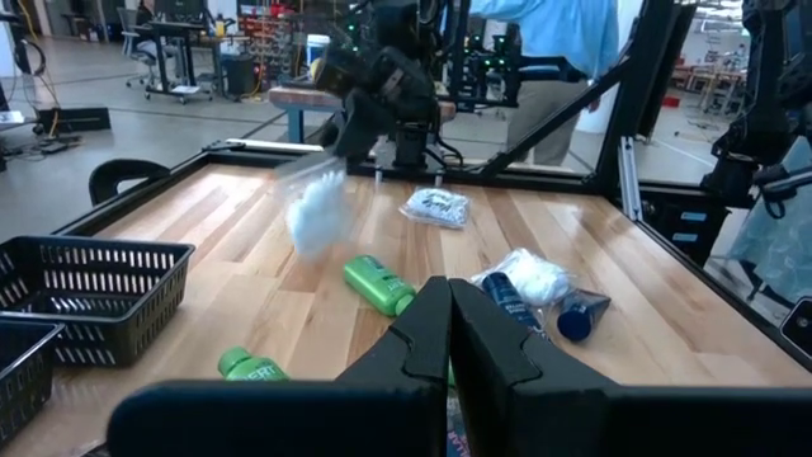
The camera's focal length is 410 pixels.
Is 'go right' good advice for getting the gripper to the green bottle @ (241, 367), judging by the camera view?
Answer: no
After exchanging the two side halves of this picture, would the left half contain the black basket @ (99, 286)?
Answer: no
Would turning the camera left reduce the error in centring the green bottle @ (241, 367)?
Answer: yes
